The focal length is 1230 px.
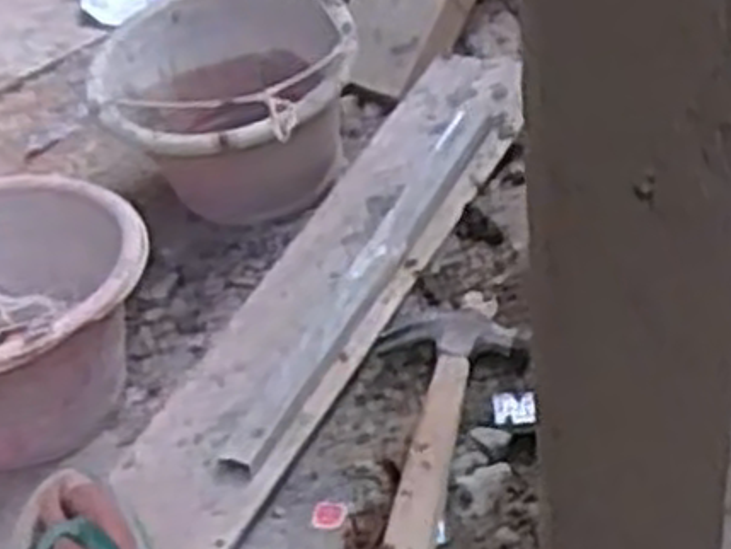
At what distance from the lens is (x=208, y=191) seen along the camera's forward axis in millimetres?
1266

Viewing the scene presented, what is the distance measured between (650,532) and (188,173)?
78.4cm

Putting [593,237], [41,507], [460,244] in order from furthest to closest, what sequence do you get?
[460,244], [41,507], [593,237]

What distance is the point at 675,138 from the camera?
463 millimetres

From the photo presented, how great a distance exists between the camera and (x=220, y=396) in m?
1.021

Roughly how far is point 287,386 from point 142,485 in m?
0.137

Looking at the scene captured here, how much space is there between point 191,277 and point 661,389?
68.1cm

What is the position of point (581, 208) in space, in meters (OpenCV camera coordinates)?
(0.092, -0.028, 0.516)

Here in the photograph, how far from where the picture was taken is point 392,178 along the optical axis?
3.775 feet

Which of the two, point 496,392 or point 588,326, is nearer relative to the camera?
point 588,326

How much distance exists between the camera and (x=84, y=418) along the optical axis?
3.355ft

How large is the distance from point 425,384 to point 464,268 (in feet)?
0.401

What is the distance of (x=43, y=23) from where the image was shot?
1.627 m

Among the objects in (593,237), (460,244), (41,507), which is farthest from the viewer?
(460,244)

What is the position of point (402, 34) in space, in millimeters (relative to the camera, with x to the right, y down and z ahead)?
(40, -249, 1298)

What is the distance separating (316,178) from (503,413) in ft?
1.215

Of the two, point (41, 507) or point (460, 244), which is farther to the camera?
point (460, 244)

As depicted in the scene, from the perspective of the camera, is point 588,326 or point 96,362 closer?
point 588,326

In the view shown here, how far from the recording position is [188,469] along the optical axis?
3.181 ft

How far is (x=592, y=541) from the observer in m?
0.617

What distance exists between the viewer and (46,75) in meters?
1.509

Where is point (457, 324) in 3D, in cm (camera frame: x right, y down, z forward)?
(7.5, 4.1, 100.1)

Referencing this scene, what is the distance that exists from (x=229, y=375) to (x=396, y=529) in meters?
0.241
